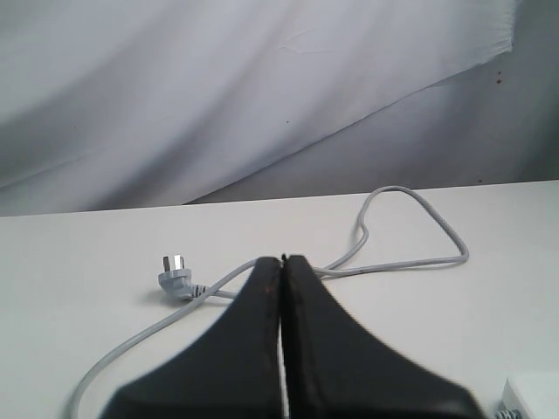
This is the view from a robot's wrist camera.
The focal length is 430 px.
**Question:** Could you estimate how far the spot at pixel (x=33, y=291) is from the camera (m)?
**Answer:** 0.486m.

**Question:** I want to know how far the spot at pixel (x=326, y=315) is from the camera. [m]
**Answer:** 0.084m.

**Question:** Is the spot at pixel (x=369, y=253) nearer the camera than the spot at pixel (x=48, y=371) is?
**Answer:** No.

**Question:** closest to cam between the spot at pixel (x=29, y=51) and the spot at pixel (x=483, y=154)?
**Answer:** The spot at pixel (x=29, y=51).

